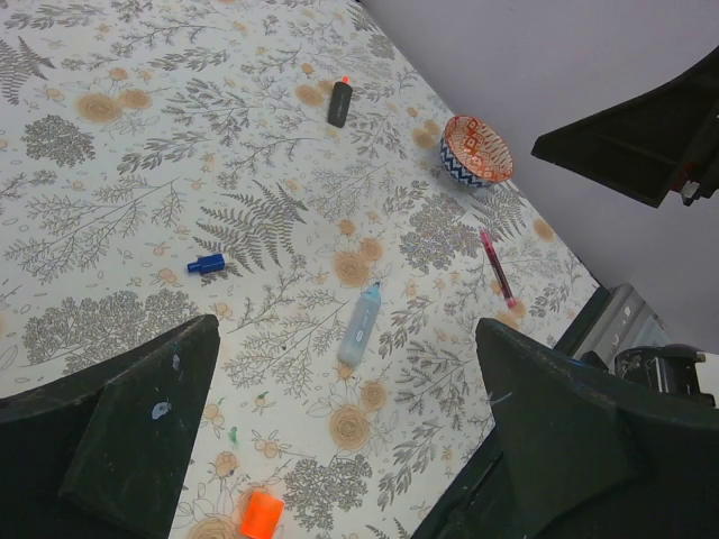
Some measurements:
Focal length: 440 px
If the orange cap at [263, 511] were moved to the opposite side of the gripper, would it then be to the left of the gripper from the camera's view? No
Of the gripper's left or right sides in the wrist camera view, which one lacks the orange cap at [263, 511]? Right
